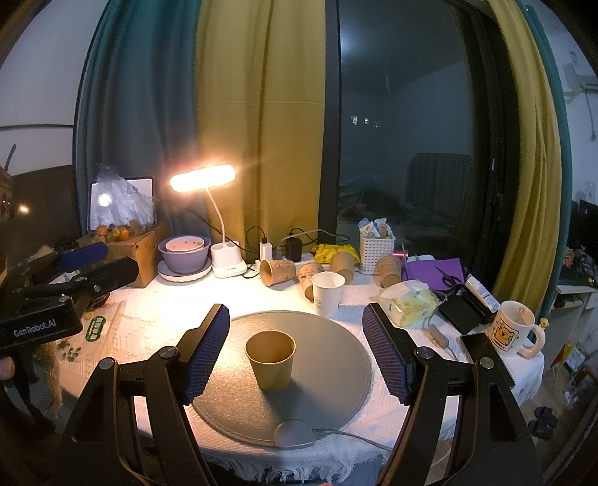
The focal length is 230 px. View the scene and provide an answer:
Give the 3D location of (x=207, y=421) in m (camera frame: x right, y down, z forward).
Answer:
(-0.119, 0.240, 0.227)

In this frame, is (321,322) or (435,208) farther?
(435,208)

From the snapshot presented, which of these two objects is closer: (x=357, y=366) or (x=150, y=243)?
(x=357, y=366)

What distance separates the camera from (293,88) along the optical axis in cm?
51.6

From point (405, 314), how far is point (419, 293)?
0.224ft

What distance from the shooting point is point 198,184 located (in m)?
0.50

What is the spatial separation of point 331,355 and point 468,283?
396 millimetres

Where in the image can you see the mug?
(512,329)

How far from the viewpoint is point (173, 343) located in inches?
14.47

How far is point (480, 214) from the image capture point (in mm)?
852

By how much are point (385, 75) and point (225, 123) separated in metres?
0.64

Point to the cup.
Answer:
(270, 360)

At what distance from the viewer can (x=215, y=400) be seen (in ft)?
0.87

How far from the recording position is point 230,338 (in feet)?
1.32

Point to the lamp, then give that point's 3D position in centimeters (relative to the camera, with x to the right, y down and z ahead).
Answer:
(203, 178), at (-21.2, -15.1, 48.5)

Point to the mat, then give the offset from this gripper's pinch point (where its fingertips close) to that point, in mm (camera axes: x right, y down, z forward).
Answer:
(336, 359), offset (69, 160, 229)

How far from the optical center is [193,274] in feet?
1.92

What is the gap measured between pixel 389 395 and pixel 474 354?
0.20 metres

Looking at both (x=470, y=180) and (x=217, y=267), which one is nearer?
(x=217, y=267)

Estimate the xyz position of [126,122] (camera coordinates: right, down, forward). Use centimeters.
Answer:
(-54.4, -39.4, 51.0)

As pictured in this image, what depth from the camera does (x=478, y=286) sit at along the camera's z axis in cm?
42.7
